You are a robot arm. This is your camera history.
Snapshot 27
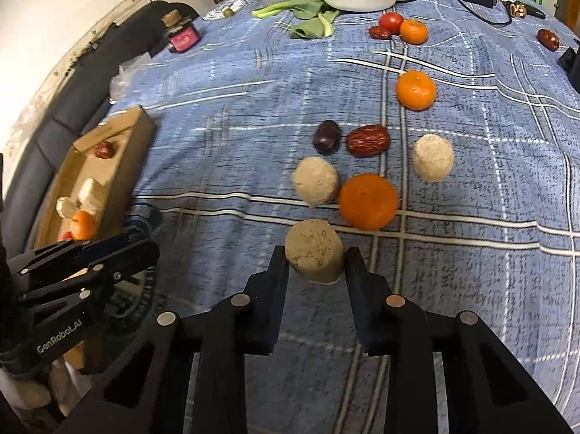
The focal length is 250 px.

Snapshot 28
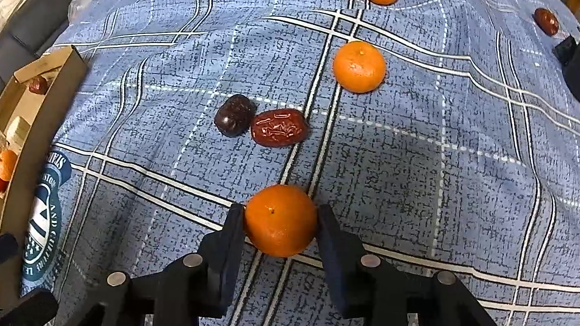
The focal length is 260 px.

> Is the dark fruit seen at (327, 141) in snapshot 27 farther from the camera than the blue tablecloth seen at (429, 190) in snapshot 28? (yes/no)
yes
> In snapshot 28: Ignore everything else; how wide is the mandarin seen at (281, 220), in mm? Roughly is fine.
32
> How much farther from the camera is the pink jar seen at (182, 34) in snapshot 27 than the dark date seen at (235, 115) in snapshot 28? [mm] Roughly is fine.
203
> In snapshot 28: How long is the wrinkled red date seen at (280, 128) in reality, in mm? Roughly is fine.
32
